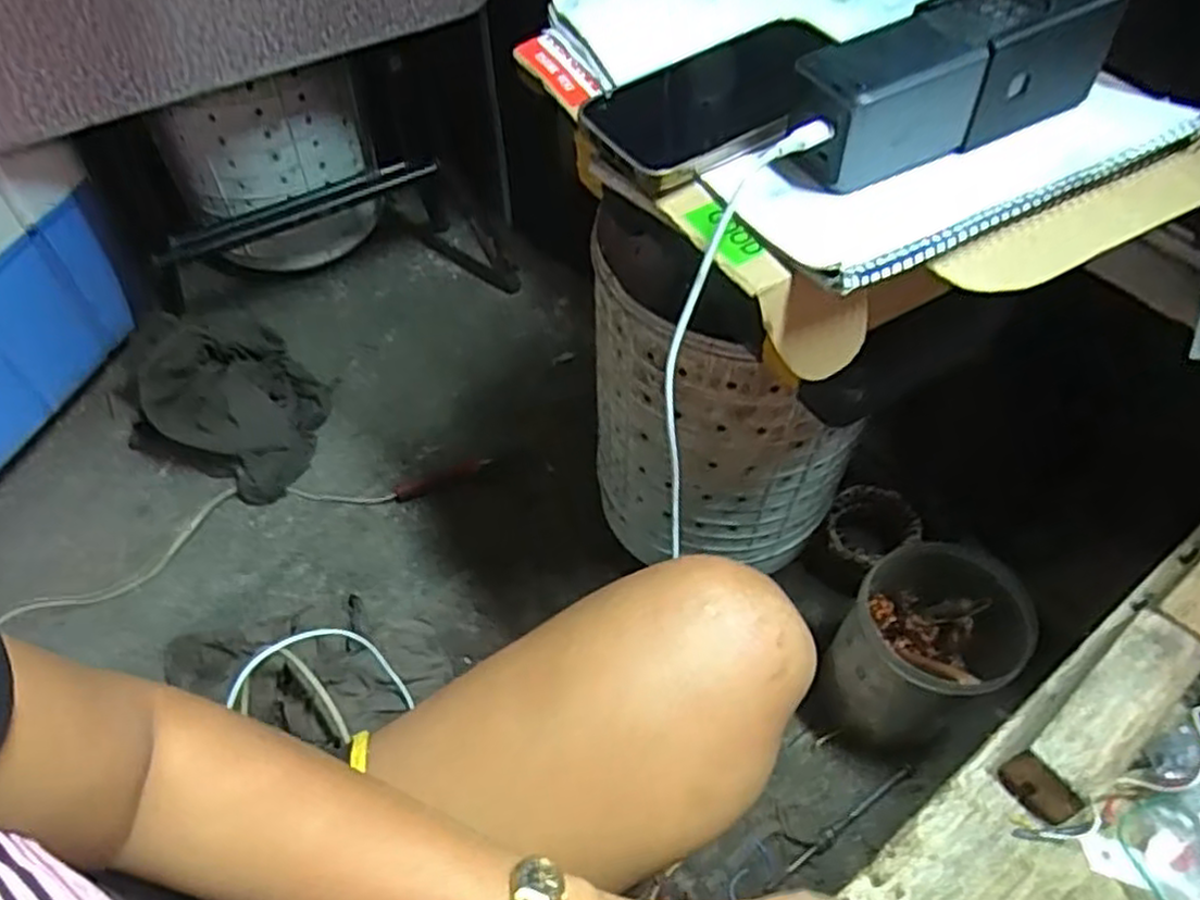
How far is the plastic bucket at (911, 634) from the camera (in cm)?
73.1
